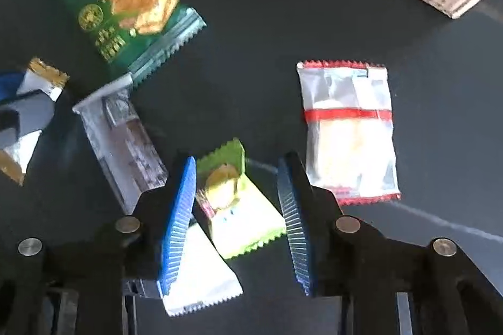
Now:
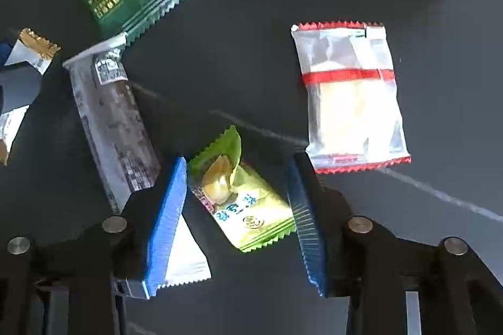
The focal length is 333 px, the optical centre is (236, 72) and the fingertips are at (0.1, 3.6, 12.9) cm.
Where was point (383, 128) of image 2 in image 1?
[377, 166]
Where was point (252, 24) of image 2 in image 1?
[256, 64]
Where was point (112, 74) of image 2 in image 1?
[124, 113]
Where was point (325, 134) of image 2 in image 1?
[322, 167]
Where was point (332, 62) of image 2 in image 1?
[333, 100]
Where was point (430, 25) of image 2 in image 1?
[426, 58]
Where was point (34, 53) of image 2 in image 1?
[45, 81]
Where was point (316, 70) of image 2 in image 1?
[318, 107]
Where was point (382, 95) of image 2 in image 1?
[378, 134]
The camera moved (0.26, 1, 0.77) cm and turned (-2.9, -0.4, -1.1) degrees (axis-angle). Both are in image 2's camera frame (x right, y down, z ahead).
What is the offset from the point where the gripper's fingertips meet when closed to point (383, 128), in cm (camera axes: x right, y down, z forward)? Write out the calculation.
Same point in image 1: (377, 166)
Lens distortion: too large to triangulate
Depth by eye ≈ 12.1 cm
Right of the camera ≈ 5.8 cm
Down from the camera ≈ 2.2 cm
From the fingertips = (right, down, depth) - fingertips = (5.8, 2.2, 12.1) - (0.1, 3.6, 12.9) = (5.7, -1.4, -0.8) cm
Would the fingertips close on that exact spot? no
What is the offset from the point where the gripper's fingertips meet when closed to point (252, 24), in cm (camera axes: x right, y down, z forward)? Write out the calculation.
Same point in image 1: (256, 64)
Lens distortion: small
Without the rotation = (256, 64) rotated by (2.9, 0.4, 1.1) degrees = (259, 48)
Disparity in y = 48 - 24 = 24 px
Pixels from centre = 48 - 72 = -24 px
Depth = (focal length * move down - pixels from centre * move ahead) / disparity = (333 * 1 - (-24) * 0.77) / 24 = (333 - (-18.48)) / 24 = 351.48 / 24 = 14.6 cm
Right of the camera = (x - centre x) * depth / focal length = (252 - 236) * 14.6 / 333 = 0.7 cm
Down from the camera = (y - centre y) * depth / focal length = (24 - 72) * 14.6 / 333 = -2.1 cm
From the fingertips = (right, down, depth) - fingertips = (0.7, -2.1, 14.6) - (0.1, 3.6, 12.9) = (0.6, -5.7, 1.7) cm
Would the fingertips close on that exact spot? no
